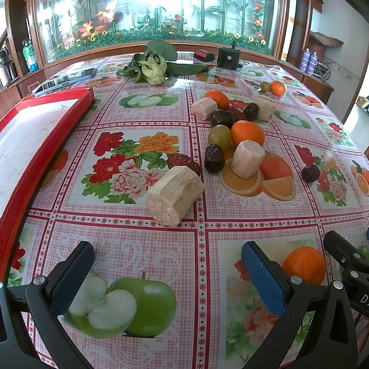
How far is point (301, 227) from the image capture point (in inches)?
5.05

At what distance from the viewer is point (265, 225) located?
0.128 metres

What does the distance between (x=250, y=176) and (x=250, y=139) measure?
35mm

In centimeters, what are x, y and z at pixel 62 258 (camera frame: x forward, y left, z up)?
(9.6, 8.8, -5.3)

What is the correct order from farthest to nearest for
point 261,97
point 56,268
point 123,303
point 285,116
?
point 261,97 → point 285,116 → point 123,303 → point 56,268

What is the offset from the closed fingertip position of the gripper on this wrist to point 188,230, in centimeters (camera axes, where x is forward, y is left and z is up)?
(-0.8, -1.5, 0.8)

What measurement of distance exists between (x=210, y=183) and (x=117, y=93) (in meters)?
0.229

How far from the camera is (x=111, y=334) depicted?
0.071 m

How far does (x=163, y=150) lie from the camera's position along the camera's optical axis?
0.169 meters

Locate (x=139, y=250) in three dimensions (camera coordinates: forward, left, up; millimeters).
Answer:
(108, 30, -44)

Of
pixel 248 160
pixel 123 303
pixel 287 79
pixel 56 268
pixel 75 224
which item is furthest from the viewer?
pixel 287 79

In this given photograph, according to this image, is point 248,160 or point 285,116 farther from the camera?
point 285,116

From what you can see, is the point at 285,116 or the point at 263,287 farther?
the point at 285,116

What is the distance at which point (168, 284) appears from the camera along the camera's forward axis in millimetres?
97

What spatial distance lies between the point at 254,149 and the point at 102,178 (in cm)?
13.5

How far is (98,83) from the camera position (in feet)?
0.967

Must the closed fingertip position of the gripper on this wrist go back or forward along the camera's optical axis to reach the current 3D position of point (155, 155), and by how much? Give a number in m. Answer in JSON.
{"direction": "forward", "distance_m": 0.036}

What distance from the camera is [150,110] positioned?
0.698ft

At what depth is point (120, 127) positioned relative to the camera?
0.188 meters

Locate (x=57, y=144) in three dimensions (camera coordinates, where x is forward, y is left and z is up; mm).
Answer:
(147, 134, 45)

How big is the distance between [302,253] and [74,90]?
0.337 m

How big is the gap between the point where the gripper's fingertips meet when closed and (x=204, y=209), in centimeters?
3.5

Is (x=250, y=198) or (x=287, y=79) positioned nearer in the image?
(x=250, y=198)

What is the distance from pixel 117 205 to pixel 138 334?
0.095 metres

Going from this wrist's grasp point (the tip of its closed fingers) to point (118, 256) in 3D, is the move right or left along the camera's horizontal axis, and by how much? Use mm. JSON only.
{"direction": "left", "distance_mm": 31}

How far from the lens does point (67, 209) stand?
0.395ft

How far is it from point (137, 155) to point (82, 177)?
56 mm
